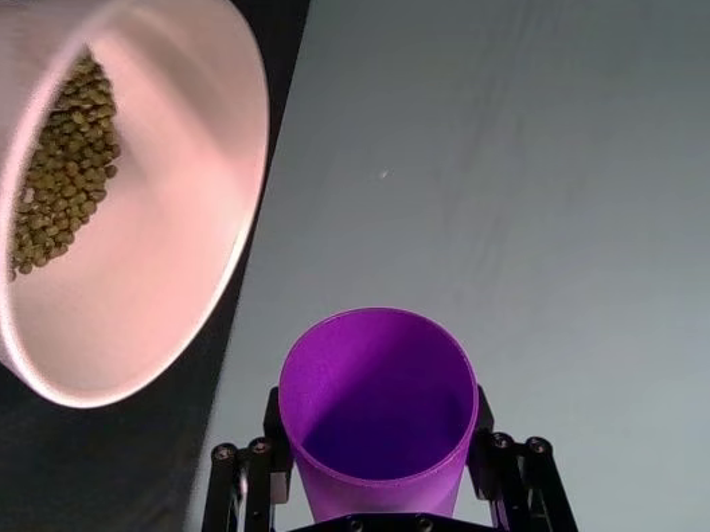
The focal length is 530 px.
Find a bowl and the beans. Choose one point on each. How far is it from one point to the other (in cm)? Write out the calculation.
Bowl: at (180, 144), depth ≈ 22.4 cm
Beans: at (62, 175), depth ≈ 20.0 cm
Difference across the image ≈ 4.1 cm
Depth difference = 22.4 - 20.0 = 2.4 cm
Total distance = sqrt(difference across the image^2 + depth difference^2) = sqrt(4.1^2 + 2.4^2) = 4.8 cm
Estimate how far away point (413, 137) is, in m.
0.694
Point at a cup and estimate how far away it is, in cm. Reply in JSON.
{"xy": [379, 403], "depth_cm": 16.7}
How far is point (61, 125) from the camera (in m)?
0.194
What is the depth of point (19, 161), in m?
0.105
